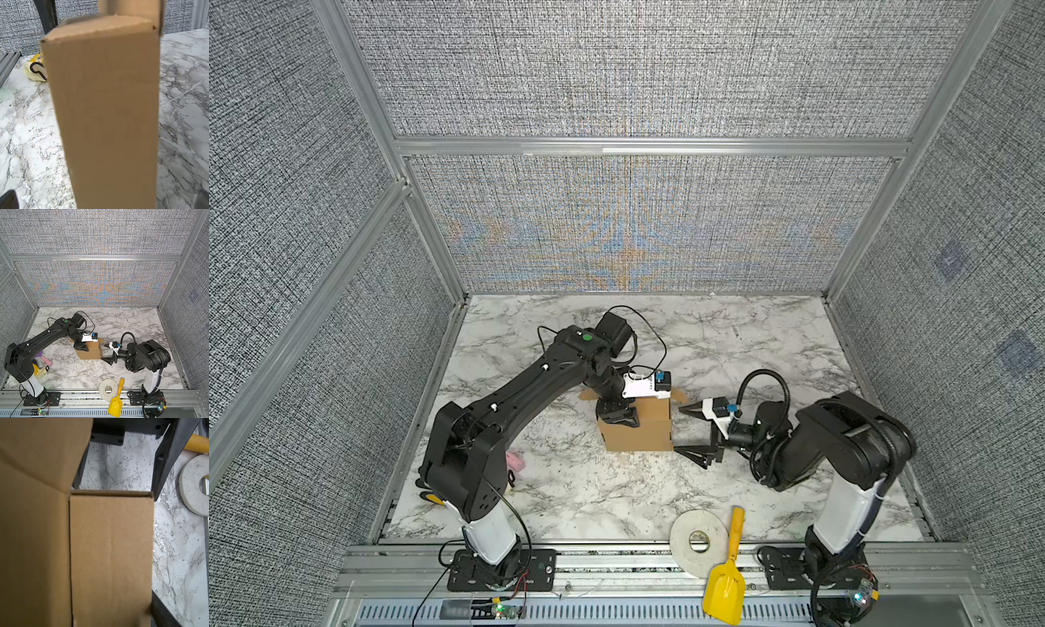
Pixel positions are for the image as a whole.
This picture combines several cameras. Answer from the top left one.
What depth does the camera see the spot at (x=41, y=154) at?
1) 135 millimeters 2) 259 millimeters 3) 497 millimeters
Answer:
2) 259 millimeters
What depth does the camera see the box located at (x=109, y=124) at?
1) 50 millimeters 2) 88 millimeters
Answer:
2) 88 millimeters
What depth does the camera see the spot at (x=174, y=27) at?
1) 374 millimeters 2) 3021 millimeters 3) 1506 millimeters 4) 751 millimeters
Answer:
4) 751 millimeters
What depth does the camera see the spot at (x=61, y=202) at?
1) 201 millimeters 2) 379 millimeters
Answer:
1) 201 millimeters
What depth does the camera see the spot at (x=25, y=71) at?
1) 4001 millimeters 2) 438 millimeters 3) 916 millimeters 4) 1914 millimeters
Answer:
2) 438 millimeters
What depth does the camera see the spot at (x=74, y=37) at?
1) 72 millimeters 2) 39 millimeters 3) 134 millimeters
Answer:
1) 72 millimeters
